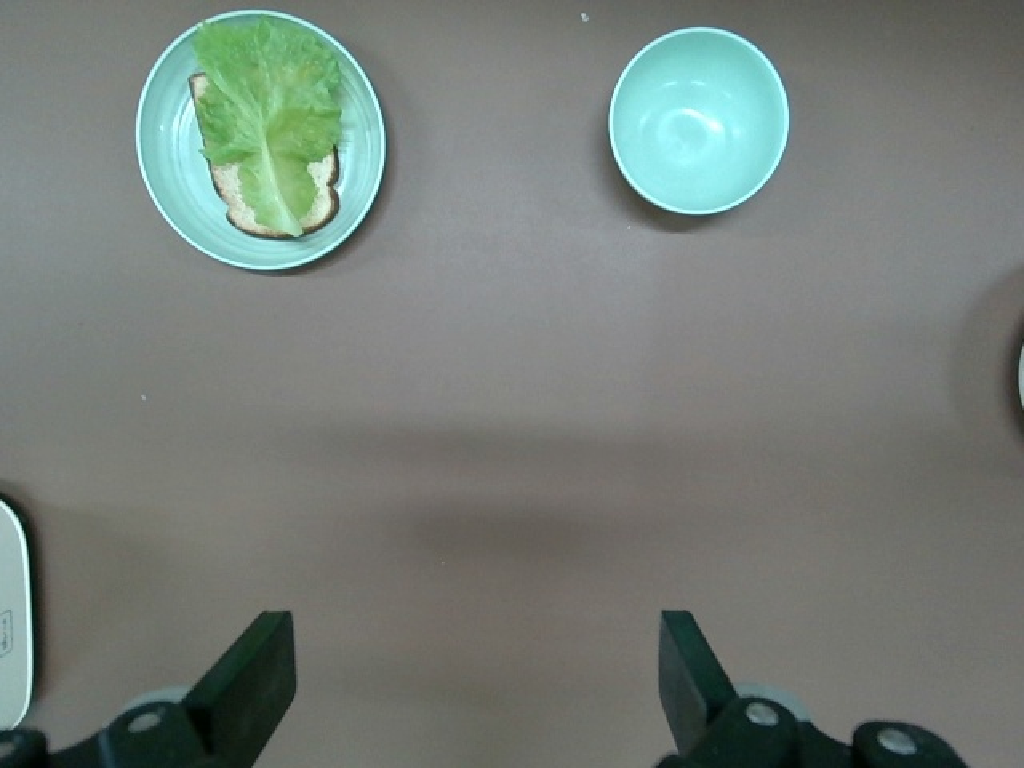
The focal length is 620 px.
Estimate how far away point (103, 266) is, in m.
0.527
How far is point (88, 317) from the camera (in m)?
0.532
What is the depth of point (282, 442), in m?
0.545
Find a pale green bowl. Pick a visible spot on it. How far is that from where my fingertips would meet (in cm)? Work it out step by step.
Where the fingertips would meet: pixel (478, 625), depth ≈ 16.4 cm
Pale green bowl: pixel (698, 116), depth ≈ 49.7 cm
Forward = object depth - fingertip depth = 49.7 - 16.4 = 33.3 cm
Right of the fingertips ≈ 15.6 cm
Down from the fingertips ≈ -28.4 cm
Total distance = √(forward² + right² + down²) = √(33.3² + 15.6² + (-28.4)²) = 46.5 cm
